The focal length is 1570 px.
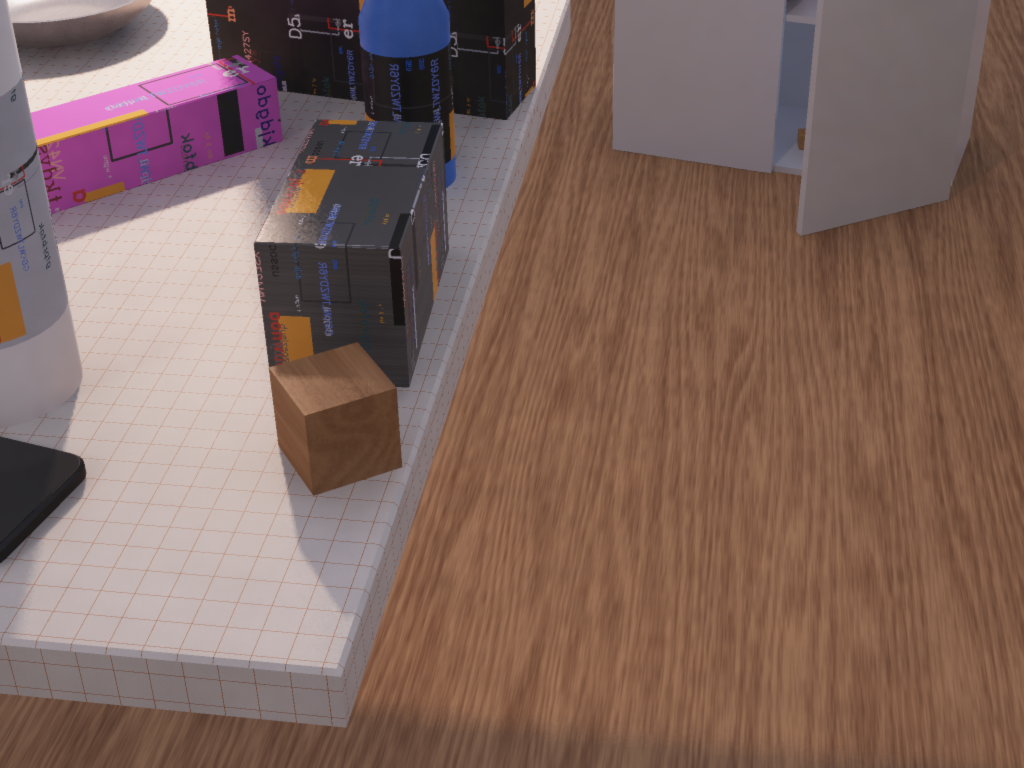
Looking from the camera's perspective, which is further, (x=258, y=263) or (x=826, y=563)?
(x=826, y=563)

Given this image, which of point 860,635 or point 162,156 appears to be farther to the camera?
point 860,635

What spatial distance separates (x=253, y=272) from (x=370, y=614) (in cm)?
26.4

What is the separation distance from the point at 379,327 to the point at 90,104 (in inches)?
11.66

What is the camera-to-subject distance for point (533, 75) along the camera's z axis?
3.299ft

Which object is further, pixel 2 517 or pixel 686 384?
pixel 686 384

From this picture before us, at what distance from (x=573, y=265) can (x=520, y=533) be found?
24.94 inches

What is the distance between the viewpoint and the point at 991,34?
307.1 centimetres

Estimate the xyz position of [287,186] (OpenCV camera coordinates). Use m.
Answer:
(-0.105, -0.093, 0.736)

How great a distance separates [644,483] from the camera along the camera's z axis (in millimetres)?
1891

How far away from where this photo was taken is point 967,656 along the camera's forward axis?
1635 millimetres

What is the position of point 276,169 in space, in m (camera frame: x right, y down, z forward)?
(-0.138, -0.126, 0.920)

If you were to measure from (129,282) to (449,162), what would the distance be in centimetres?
19.5

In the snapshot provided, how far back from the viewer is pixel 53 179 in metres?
0.869

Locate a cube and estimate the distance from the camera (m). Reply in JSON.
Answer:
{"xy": [336, 417], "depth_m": 0.644}

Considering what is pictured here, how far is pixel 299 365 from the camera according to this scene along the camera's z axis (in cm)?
66.7

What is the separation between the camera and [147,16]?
113.4cm

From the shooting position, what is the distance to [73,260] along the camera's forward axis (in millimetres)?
833
